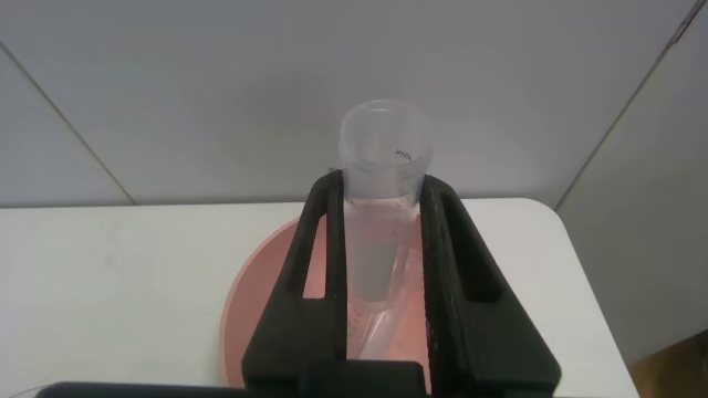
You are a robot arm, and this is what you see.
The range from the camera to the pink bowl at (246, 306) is 20 cm.
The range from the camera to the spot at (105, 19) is 20 cm.
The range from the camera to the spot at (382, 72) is 23 cm.
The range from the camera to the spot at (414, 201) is 12 cm.
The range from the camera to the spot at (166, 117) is 26 cm.
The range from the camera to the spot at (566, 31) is 21 cm.
